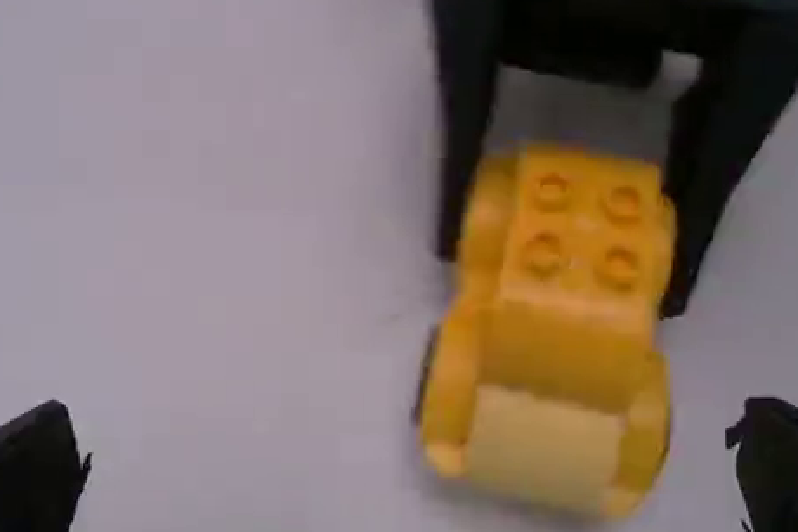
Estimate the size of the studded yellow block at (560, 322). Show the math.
True size ~ 9.1 cm
Endpoints: (531, 500), (589, 154)
Apparent size = sqrt((589 - 531)**2 + (500 - 154)**2) = 351 px
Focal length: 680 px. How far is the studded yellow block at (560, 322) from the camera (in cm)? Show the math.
Depth = focal length * true size / apparent size = 680 * 9.1 / 351 = 17.6 cm
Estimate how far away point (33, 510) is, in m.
0.083
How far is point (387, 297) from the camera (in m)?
0.224
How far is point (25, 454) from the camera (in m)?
0.082
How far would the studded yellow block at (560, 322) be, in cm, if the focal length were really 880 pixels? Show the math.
Depth = focal length * true size / apparent size = 880 * 9.1 / 351 = 22.8 cm
